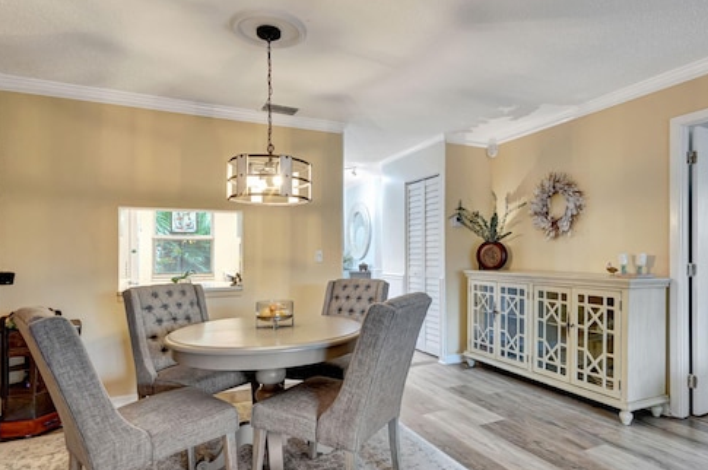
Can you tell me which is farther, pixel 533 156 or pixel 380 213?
pixel 380 213

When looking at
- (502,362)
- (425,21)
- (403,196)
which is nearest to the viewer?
(425,21)

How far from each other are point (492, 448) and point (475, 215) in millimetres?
2645

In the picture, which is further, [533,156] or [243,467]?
[533,156]

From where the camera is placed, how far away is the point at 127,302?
2.75 metres

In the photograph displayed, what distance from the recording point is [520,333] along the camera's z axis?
3754mm

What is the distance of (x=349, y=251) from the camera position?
7.14 metres

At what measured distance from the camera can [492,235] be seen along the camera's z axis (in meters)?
4.52

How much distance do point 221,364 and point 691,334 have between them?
3178 millimetres

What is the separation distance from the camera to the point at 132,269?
3984mm

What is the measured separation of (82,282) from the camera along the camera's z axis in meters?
3.49

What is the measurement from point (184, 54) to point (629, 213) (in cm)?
340

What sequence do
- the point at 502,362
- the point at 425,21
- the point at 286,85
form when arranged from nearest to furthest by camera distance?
1. the point at 425,21
2. the point at 286,85
3. the point at 502,362

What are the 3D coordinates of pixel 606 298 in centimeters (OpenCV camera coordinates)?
(181, 46, 299)

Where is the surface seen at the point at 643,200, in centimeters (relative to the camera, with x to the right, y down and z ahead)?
(224, -26, 322)

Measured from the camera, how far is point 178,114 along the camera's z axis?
12.5 ft

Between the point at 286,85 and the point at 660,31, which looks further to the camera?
the point at 286,85

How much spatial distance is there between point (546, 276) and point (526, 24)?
6.33 ft

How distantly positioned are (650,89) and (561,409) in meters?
2.49

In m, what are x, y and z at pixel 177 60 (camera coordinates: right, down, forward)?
(-1.12, -1.11, 2.98)

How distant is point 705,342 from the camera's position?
2.95 m

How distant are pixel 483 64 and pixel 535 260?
7.07ft

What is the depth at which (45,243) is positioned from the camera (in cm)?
342
